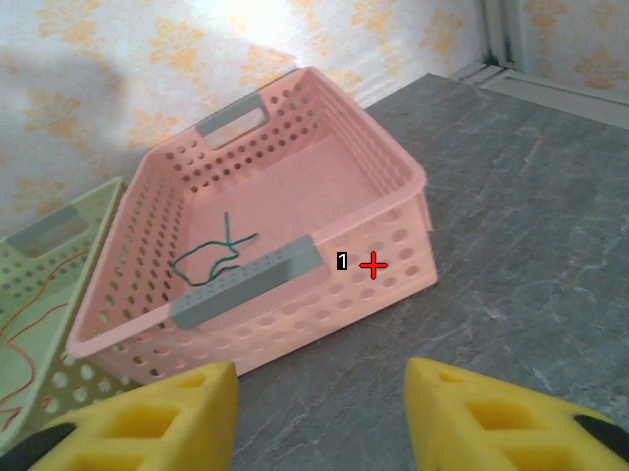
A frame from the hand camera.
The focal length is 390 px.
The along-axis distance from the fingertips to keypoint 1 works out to 0.11 metres.
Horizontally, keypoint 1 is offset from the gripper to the right.
